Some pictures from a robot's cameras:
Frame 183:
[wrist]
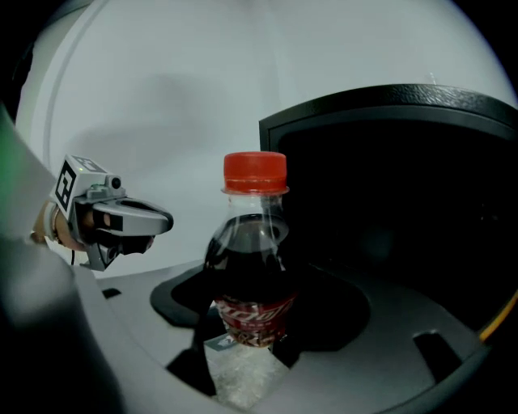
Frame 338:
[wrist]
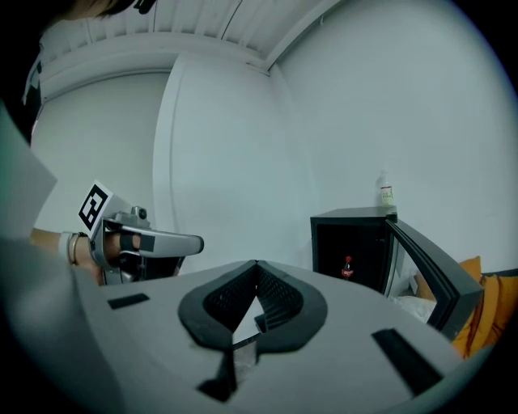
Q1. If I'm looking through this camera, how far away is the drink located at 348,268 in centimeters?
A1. 50.8 centimetres

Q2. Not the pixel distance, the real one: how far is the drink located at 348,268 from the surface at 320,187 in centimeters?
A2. 62.1 centimetres

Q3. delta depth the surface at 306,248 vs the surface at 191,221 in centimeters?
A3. 36.4 centimetres

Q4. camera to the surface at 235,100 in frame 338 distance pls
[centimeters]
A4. 84.1 centimetres

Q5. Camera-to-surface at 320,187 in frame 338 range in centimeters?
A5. 92.3 centimetres

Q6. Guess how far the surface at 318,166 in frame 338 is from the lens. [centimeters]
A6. 91.5 centimetres

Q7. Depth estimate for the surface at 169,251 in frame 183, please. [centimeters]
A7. 37.6 centimetres

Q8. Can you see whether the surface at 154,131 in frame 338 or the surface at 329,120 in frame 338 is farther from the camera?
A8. The surface at 329,120 in frame 338

